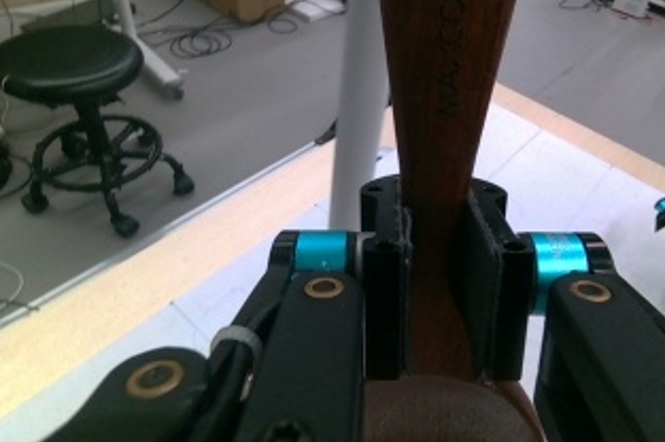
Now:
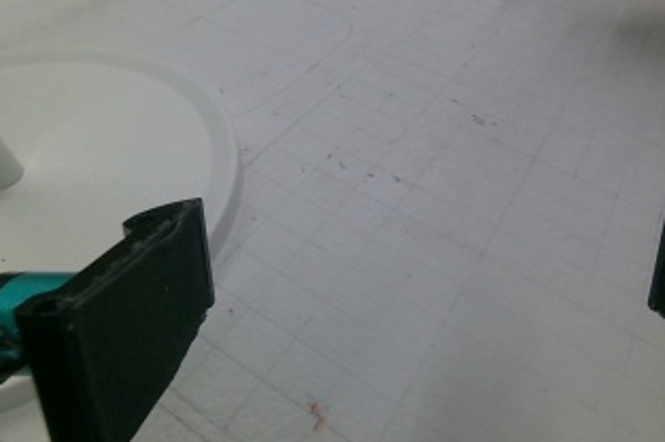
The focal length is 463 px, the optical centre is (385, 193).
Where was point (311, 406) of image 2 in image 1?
out of view
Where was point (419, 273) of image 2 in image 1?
out of view
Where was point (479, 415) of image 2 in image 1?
out of view
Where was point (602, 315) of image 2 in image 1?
out of view
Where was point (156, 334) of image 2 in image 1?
on the gripper
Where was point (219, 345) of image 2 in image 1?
out of view
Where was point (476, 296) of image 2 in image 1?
out of view
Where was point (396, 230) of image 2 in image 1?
out of view
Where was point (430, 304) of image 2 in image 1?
out of view
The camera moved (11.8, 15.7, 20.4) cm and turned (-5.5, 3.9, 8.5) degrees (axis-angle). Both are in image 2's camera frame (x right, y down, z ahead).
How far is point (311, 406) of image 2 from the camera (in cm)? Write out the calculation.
In image 1: out of view, so can't triangulate
Estimated depth ≈ 16.3 cm
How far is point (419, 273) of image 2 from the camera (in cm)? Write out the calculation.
In image 1: out of view, so can't triangulate
Estimated depth ≈ 20.4 cm
